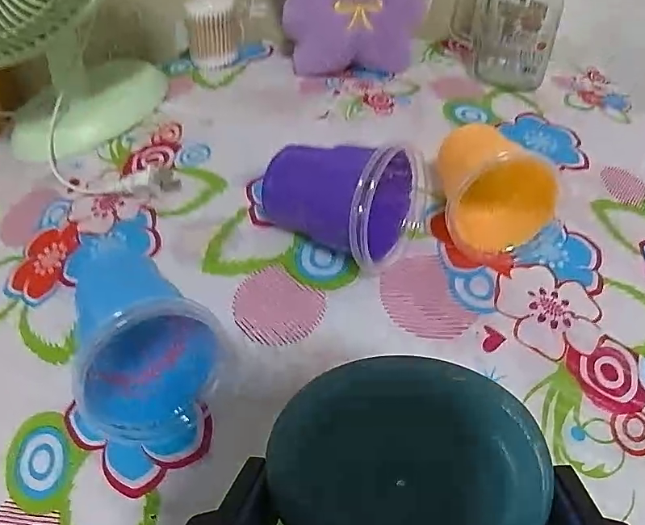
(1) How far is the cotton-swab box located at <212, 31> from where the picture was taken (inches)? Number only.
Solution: 18.7
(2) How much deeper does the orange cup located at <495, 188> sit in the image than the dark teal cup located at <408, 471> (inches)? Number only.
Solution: 9.1
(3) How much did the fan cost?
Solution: The photo can't show what the fan cost, so I can't tell.
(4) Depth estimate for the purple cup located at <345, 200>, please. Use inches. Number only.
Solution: 10.0
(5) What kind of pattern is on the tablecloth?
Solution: It has a colorful pattern of flowers, leaves and circles on a white background.
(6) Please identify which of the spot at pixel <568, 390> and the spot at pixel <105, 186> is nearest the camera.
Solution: spot at pixel <568, 390>
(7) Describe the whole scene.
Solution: Three cups, one blue, one purple and one orange, lie on their sides on a patterned tablecloth. A dark teal round container is held at the bottom of the view by black gripper fingers. Along the back are a pale green fan, a container of cotton swabs, a purple flower-shaped item with a yellow bow and a clear glass container.
